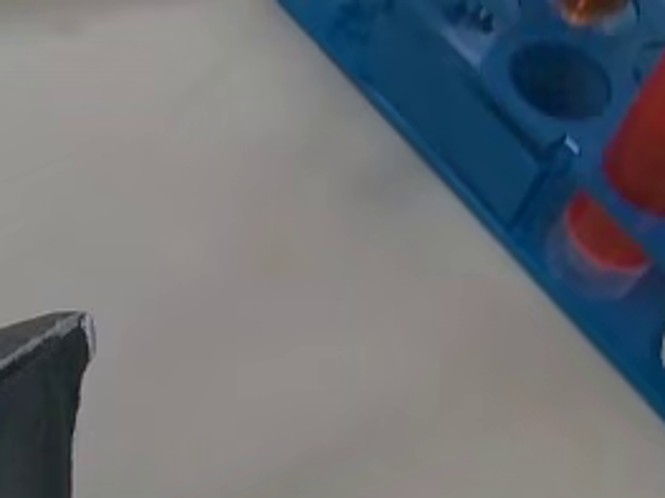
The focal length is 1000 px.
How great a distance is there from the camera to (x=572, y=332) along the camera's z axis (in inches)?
10.81

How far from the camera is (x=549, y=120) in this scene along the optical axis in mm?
259

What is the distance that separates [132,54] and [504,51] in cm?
10.8

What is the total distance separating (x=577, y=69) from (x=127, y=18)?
13.3 centimetres

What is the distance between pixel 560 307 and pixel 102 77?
145 mm

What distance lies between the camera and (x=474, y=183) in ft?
0.94

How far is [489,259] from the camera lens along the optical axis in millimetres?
282

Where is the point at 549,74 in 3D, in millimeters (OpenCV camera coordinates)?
(59, -48, 274)

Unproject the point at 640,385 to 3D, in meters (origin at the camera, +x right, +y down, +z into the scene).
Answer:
(0.082, 0.036, 0.267)

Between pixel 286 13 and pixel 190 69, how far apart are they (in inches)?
1.59

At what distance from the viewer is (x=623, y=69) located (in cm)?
27.2

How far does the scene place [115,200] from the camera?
26.4 cm

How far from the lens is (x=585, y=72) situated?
0.897 feet

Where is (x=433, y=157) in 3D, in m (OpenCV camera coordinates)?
(0.029, -0.026, 0.291)

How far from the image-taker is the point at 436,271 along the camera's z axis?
10.87 inches

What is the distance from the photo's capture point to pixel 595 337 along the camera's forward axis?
0.892 feet
